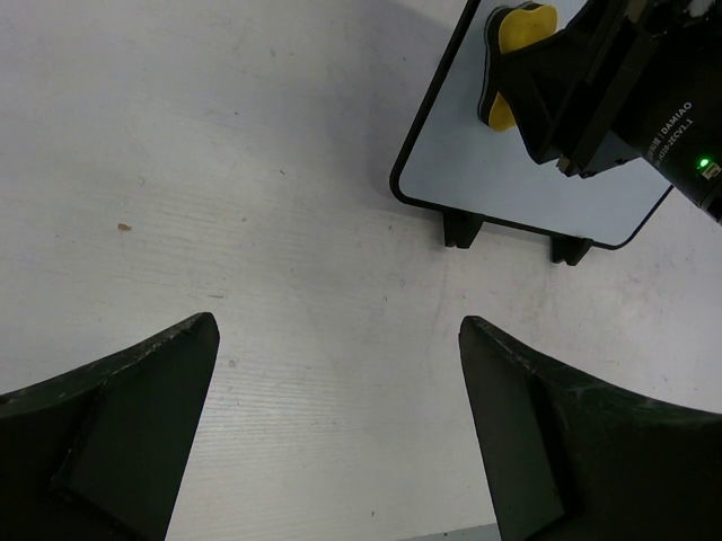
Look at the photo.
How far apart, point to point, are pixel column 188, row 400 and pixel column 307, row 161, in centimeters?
22.1 centimeters
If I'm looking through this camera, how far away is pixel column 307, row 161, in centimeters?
31.3 centimeters
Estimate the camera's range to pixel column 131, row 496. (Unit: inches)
3.7 inches
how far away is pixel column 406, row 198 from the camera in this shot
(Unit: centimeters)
32.3 centimeters
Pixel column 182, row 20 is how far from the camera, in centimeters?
27.2 centimeters
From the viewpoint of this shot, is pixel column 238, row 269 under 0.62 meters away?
yes
